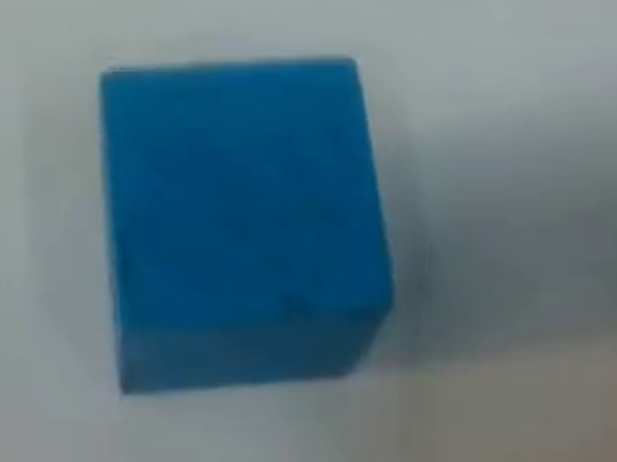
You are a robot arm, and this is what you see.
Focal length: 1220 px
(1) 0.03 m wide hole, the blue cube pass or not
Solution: no
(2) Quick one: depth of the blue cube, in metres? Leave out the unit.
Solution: 0.218
